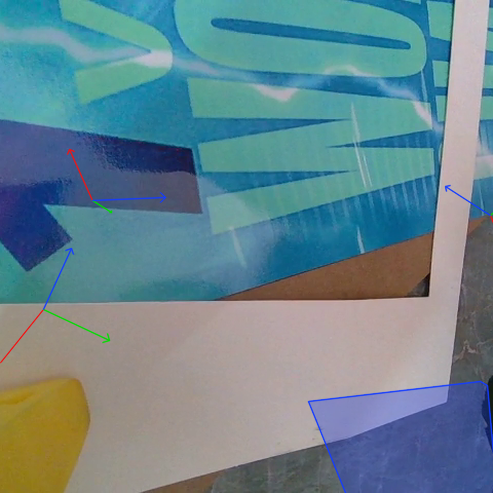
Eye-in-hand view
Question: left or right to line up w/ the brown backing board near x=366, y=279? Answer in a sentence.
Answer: I'd say right.

